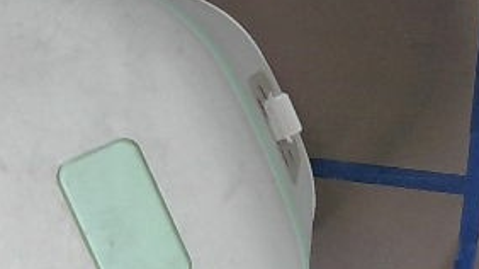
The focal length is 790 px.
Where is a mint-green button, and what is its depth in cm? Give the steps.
Position in the image: (111, 191)
Endpoints: (85, 240), (165, 204)
Size in pixels = √((165 − 85)² + (240 − 204)²) = 88 px
Actual size ≈ 2.6 cm
Distance from the camera = focal length × actual size / size in pixels = 790 × 2.6 / 88 = 23.3 cm
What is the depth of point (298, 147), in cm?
35.2
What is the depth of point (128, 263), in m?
0.230
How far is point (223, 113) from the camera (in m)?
0.241
